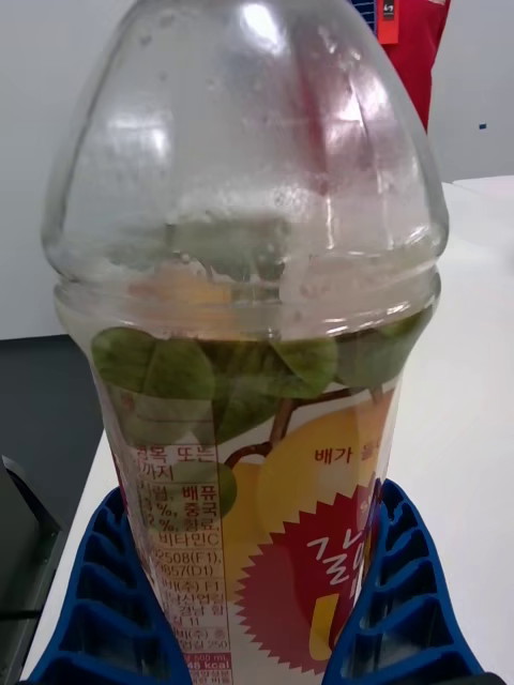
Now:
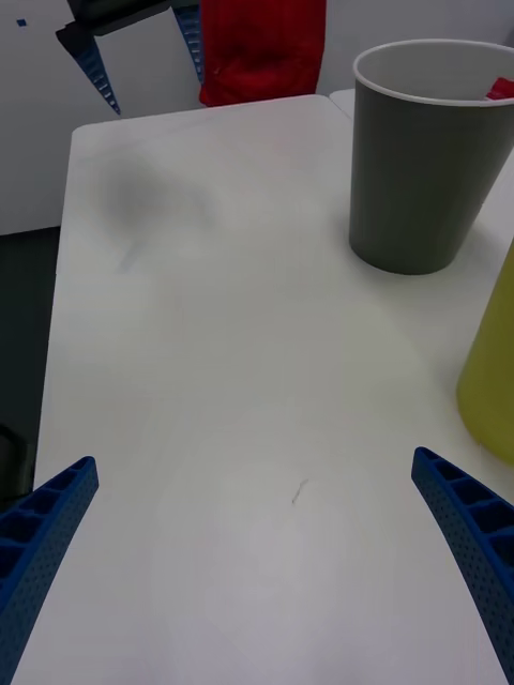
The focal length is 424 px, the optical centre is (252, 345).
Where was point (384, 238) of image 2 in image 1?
out of view
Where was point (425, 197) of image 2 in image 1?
out of view
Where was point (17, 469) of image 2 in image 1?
[32, 565]
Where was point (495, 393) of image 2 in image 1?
out of view
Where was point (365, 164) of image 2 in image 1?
out of view
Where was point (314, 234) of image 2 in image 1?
[491, 273]
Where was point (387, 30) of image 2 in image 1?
[480, 165]
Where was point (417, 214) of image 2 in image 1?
out of view
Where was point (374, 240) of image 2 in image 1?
out of view
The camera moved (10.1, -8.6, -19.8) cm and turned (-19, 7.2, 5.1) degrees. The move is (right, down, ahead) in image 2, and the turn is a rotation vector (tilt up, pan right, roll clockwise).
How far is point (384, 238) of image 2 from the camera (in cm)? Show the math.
Same point in image 1: out of view, so can't triangulate
Depth by eye: about 53.9 cm
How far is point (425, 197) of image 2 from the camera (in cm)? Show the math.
Same point in image 1: out of view, so can't triangulate
Depth by eye: about 47.1 cm
